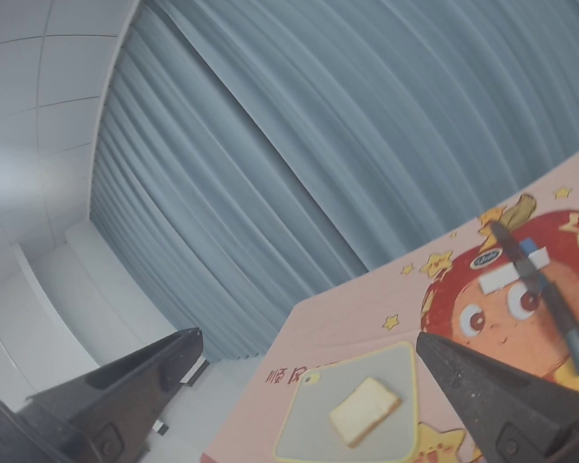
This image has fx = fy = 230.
The range from the camera to the spot at pixel column 183, row 126 is 1.32 meters.
Taking depth into account, the spot at pixel column 227, row 314 and the spot at pixel column 147, row 122 are 1.79 meters apart.
Straight-line distance, the spot at pixel column 315, row 234 to the spot at pixel column 350, row 377: 0.92 meters.
